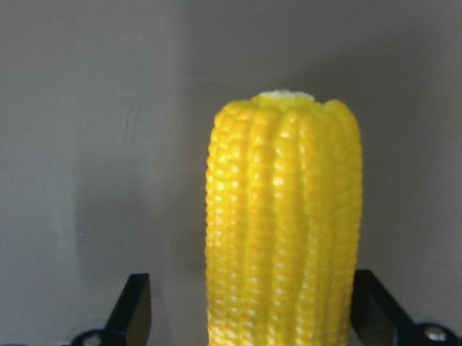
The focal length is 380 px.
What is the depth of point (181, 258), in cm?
15.6
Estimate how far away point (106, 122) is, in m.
0.144
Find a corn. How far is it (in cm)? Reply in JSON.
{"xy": [285, 170], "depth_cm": 10.9}
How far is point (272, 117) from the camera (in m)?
0.112
